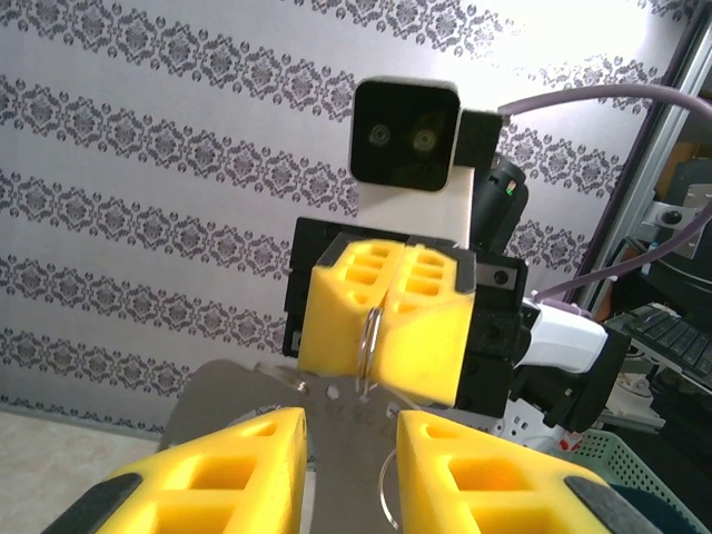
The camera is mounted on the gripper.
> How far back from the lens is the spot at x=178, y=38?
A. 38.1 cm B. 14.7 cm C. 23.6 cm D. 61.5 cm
D.
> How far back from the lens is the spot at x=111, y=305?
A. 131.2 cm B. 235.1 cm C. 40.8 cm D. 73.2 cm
D.
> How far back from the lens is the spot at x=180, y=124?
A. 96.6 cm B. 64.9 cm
B.
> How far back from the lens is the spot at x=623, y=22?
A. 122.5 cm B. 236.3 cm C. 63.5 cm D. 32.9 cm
C.
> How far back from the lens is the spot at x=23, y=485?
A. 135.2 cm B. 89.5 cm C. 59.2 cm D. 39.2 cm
C.
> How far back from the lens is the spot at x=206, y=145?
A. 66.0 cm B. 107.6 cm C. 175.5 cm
A.
